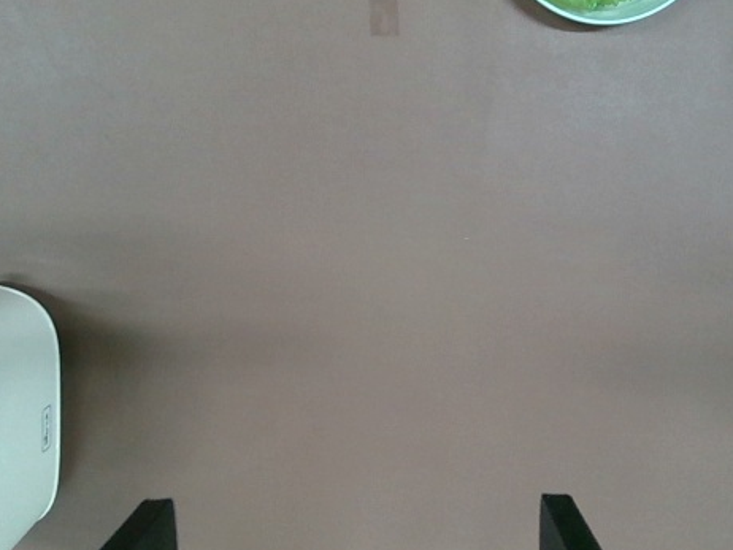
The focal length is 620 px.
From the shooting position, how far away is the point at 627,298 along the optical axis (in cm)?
56.3

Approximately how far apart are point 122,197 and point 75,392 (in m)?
0.187

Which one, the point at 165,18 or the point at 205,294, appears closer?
the point at 165,18

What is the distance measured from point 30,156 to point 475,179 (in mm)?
377

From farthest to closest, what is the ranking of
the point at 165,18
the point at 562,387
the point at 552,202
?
the point at 562,387
the point at 552,202
the point at 165,18

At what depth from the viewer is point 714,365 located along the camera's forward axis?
578mm

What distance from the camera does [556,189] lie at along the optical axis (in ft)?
1.771

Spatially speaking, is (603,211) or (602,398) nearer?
(603,211)

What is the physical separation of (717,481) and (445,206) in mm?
402

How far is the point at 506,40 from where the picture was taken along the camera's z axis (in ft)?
1.682

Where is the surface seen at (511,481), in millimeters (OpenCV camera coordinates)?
(144, 204, 600)

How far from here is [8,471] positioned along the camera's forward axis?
0.487 metres

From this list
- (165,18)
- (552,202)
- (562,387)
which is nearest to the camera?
(165,18)

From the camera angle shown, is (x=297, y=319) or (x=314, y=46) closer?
(x=314, y=46)

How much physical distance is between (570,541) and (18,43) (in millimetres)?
558

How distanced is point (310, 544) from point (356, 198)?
34.5 centimetres

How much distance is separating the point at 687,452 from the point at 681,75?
365 millimetres

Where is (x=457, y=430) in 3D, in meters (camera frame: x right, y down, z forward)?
(0.088, 0.150, 0.588)

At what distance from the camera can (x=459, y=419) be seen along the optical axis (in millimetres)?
585

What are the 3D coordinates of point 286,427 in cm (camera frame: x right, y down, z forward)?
(-7.5, 14.4, 58.4)

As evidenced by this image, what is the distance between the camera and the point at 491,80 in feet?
1.704

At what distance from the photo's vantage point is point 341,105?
52.2 cm

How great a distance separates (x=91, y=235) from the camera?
0.543 metres
